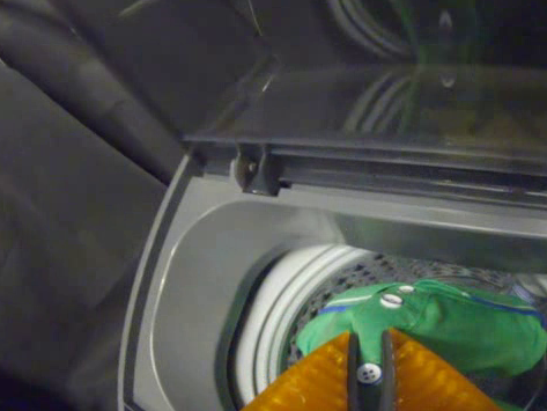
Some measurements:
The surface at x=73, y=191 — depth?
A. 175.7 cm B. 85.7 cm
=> B. 85.7 cm
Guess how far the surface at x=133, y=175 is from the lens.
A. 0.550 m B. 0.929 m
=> B. 0.929 m
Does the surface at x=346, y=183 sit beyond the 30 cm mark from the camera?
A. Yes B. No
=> B. No
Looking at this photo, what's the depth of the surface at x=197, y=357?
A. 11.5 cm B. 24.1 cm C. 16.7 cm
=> B. 24.1 cm
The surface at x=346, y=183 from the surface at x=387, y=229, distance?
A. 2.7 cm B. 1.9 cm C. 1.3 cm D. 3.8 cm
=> D. 3.8 cm
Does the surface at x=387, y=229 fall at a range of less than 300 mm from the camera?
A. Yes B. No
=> A. Yes
